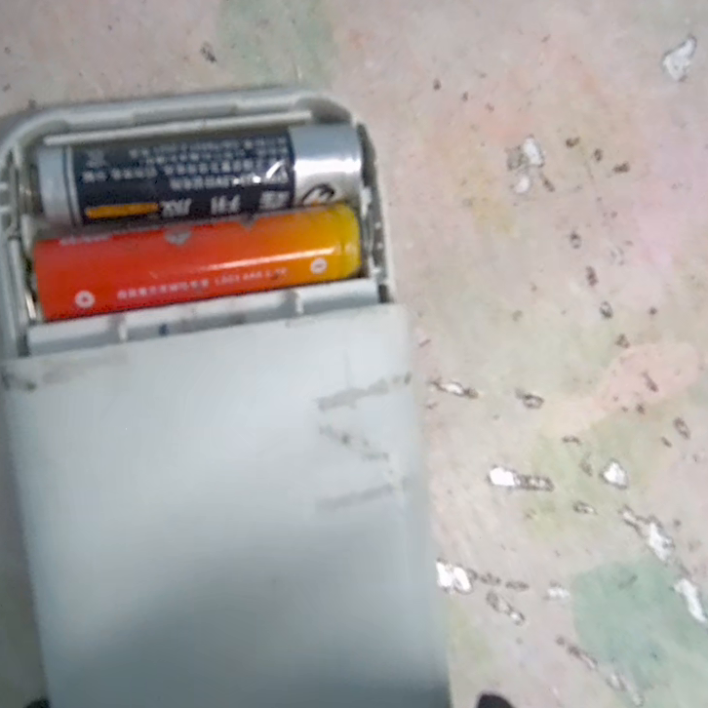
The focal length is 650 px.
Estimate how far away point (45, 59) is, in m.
0.10
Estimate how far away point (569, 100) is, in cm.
10.6
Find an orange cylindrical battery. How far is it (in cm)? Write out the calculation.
Location: (135, 267)
Edge pixels: (35, 281), (360, 242)
Size in the image = √((360 − 35)² + (281 − 242)²) = 327 px
Actual size ≈ 4.2 cm
Distance from the camera = focal length × actual size / size in the image = 650 × 4.2 / 327 = 8.3 cm
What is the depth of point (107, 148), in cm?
8.7
